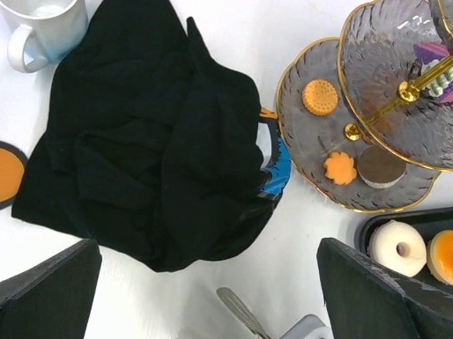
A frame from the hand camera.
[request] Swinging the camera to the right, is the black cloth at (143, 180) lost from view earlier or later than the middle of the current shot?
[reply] earlier
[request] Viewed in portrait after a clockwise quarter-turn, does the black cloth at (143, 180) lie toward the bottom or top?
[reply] top
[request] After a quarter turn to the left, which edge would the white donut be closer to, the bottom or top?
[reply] top
